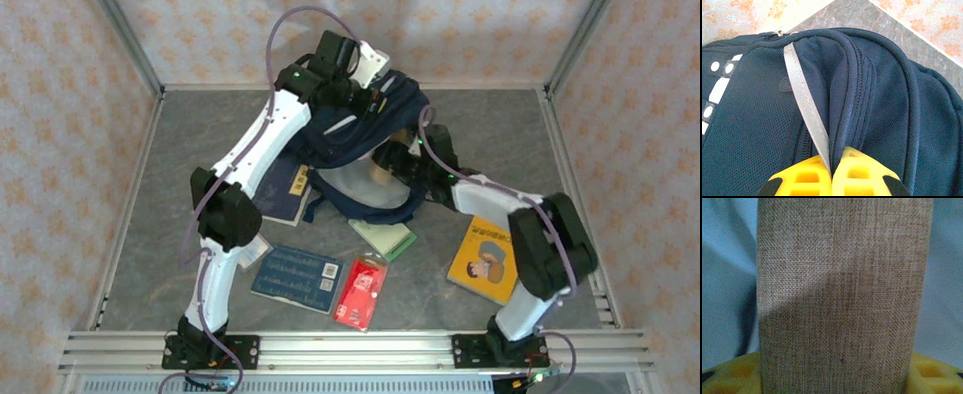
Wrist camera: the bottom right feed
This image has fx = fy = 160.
**Question:** How far does the tan woven pouch seen at (840, 288) lie from the point of view of this shot (cm)? Format: JSON
**Answer:** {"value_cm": 5.5}

**Question:** Estimate the camera's range to the surface at (784, 241). In cm, please. Format: JSON
**Answer:** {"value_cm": 5.5}

**Question:** how far away is the surface at (775, 277) from the tan woven pouch seen at (840, 288)
In cm, please. Format: JSON
**Answer:** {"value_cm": 2.3}

